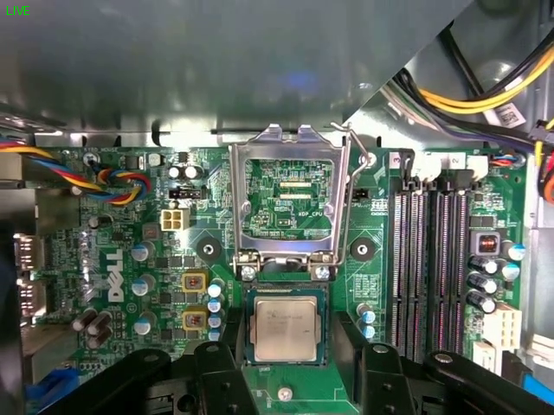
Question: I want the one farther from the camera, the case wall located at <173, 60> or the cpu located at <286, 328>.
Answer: the cpu

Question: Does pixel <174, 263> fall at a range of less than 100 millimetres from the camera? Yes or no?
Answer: no

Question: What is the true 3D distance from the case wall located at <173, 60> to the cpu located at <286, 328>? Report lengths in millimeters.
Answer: 129 millimetres

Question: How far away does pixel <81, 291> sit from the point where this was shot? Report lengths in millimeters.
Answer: 170 millimetres

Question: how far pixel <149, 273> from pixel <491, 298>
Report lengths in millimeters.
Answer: 165 millimetres

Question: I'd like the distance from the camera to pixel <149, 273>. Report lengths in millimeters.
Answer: 169 millimetres

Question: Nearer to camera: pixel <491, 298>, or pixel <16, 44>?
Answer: pixel <16, 44>

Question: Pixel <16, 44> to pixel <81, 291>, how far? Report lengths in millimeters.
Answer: 132 millimetres

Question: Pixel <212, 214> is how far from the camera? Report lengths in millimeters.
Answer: 168 millimetres

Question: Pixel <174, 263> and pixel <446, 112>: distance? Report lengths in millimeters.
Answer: 152 millimetres

